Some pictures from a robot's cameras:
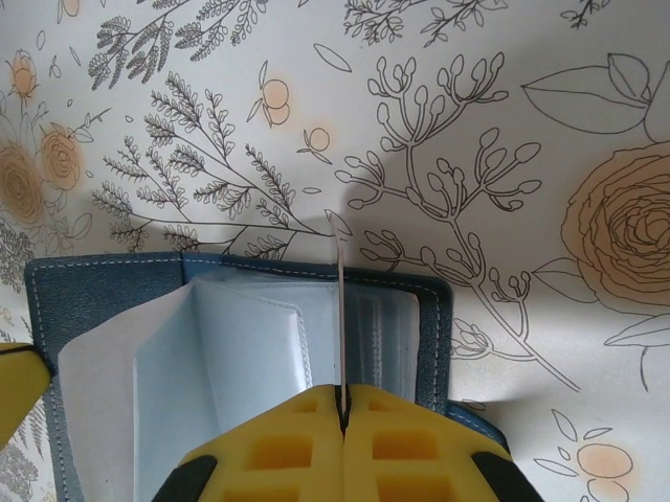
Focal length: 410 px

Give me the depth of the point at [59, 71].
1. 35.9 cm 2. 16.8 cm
2
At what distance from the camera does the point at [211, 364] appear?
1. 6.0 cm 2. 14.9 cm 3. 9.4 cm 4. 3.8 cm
2
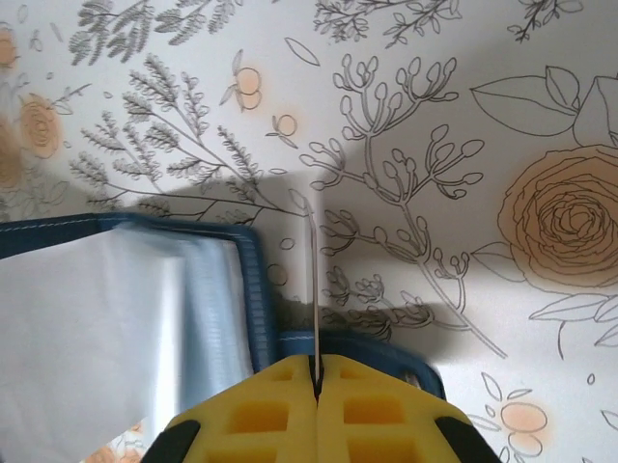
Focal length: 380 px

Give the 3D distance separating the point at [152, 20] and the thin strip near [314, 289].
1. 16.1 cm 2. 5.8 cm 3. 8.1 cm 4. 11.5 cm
4
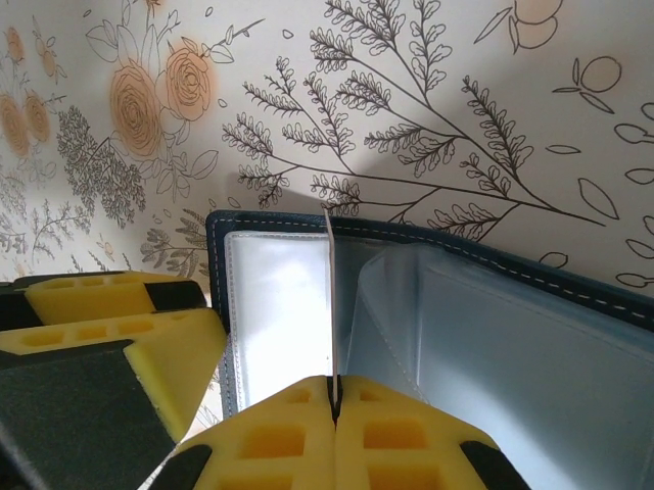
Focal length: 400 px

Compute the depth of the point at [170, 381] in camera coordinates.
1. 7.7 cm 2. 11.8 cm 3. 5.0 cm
2
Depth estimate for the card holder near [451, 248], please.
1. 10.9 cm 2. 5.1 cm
1
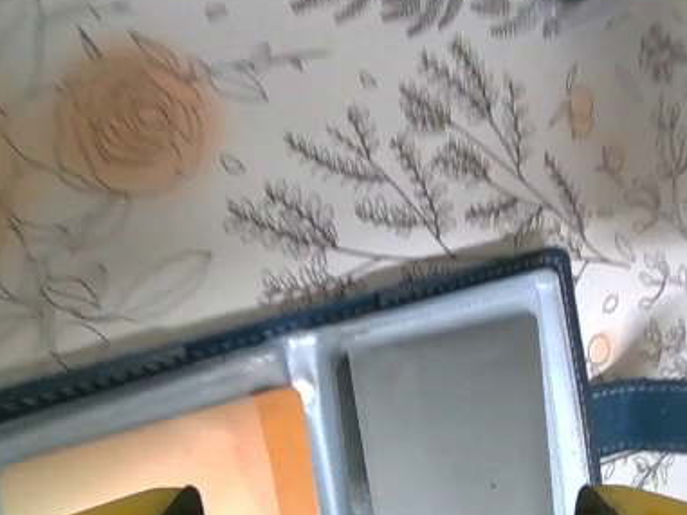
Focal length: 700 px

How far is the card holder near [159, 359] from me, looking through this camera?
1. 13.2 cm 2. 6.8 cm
1
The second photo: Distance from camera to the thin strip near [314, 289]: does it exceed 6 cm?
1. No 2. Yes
2
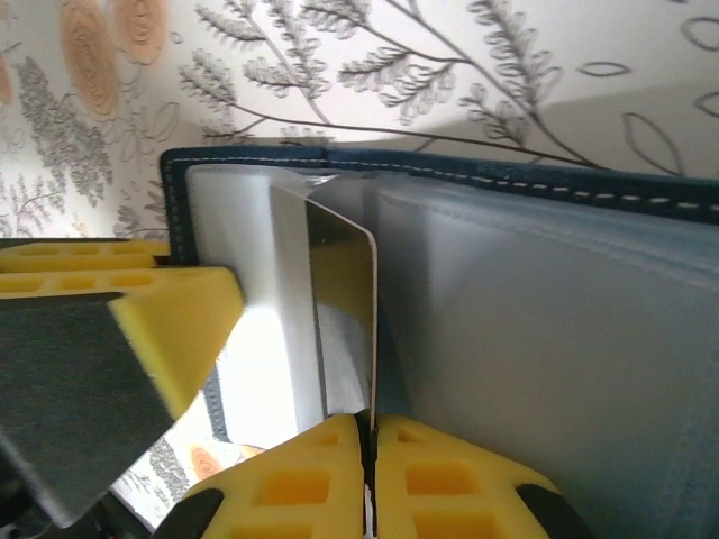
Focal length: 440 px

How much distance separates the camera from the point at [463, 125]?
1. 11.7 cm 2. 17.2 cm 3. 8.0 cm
3
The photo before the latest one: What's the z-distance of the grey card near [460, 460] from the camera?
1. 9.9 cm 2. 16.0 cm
2
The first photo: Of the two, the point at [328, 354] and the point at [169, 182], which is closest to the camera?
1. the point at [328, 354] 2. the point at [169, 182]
1
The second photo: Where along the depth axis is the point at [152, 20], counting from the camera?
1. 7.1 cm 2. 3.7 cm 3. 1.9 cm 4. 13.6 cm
4
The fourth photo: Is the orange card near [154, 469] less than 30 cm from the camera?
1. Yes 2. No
1
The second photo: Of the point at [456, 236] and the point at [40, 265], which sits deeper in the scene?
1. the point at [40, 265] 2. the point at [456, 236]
1
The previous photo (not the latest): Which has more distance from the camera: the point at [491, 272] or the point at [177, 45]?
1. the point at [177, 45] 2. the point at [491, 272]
2
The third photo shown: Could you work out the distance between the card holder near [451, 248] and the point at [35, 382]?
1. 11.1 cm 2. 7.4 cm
1
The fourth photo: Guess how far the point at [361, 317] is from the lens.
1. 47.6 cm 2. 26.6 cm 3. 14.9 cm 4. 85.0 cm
3
